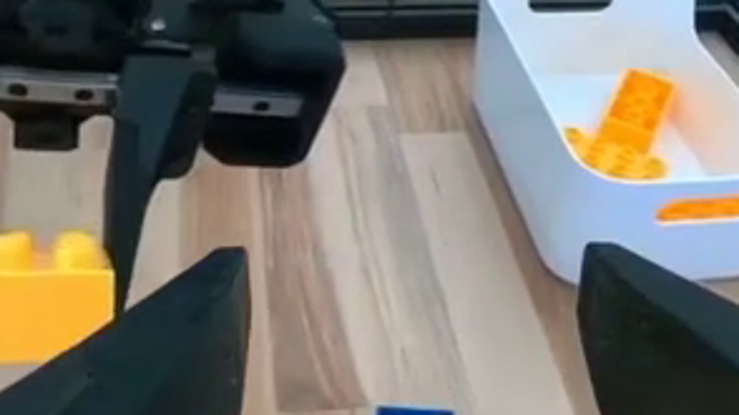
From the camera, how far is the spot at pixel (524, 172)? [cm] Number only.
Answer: 44.7
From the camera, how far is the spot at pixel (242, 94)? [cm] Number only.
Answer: 27.6
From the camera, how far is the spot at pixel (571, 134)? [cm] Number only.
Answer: 48.7
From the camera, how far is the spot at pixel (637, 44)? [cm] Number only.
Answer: 53.5
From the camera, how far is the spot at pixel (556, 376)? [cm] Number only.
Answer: 39.0
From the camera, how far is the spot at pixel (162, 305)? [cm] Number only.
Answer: 8.5
